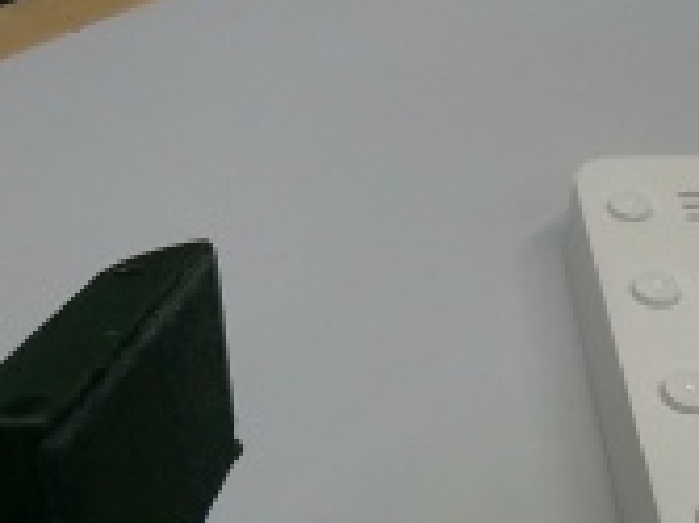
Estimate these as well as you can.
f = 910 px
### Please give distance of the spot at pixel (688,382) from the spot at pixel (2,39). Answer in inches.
16.4 in

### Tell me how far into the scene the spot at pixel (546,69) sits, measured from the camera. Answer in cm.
44.7 cm

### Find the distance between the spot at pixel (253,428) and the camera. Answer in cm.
27.8 cm

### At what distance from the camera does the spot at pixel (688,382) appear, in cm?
23.4 cm

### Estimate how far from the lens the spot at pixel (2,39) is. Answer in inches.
20.3 in

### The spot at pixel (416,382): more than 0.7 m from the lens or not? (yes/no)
no

